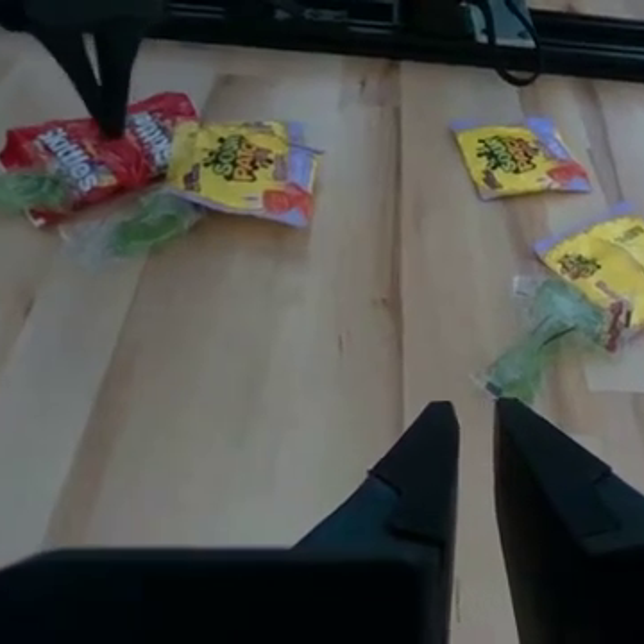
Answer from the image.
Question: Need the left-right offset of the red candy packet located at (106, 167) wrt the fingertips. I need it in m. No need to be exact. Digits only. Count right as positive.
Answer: -0.18

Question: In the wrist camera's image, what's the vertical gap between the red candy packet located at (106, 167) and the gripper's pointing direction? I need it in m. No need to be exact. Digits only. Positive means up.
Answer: +0.02

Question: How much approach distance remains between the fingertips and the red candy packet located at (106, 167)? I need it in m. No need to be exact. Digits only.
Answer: 0.25

